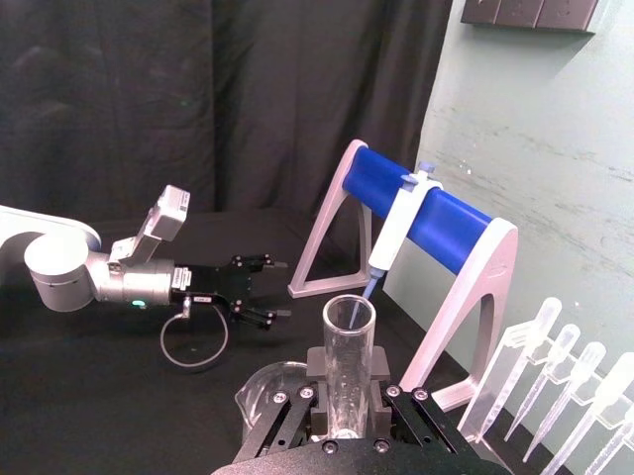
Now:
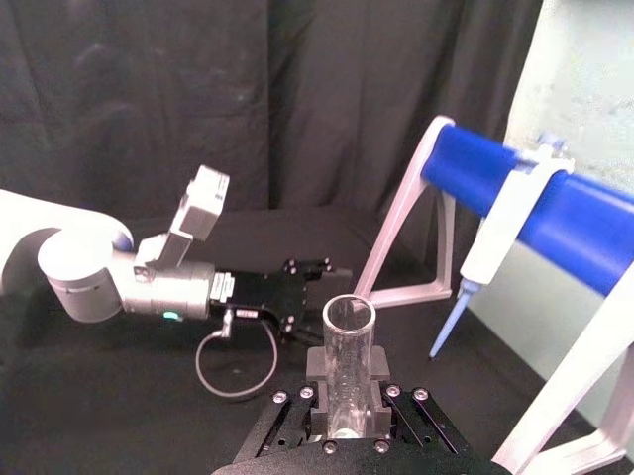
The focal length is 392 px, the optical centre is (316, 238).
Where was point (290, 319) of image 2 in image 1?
[238, 302]
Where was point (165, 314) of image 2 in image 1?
[134, 301]
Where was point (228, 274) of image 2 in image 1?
[186, 268]
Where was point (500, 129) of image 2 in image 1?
[414, 142]
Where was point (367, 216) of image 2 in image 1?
[303, 216]
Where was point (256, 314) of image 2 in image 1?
[210, 299]
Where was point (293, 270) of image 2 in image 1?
[240, 264]
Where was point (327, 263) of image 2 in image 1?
[267, 258]
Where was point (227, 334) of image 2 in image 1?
[187, 316]
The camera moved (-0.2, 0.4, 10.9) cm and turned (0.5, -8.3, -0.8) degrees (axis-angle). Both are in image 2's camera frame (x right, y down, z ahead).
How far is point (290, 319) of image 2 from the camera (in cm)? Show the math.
Match in image 1: (238, 302)
Lens distortion: small
With the camera's turn undone = (238, 302) rotated by (-0.5, 8.3, 0.8) degrees = (295, 304)
Disparity in y = 304 - 319 = -15 px
Pixels from centre = 304 - 238 = 66 px
Depth = (focal length * move down - pixels from centre * move ahead) / disparity = (392 * 0.4 - 66 * 10.9) / (-15) = (156.8 - 719.4) / (-15) = -562.6 / (-15) = 37.5 cm
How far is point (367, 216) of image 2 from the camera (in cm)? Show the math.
Match in image 1: (303, 216)
Lens distortion: small
With the camera's turn undone = (303, 216) rotated by (-0.5, 8.3, 0.8) degrees = (360, 220)
Disparity in x = 360 - 367 = -7 px, too small to triangulate
Depth by eye ≈ 85.4 cm
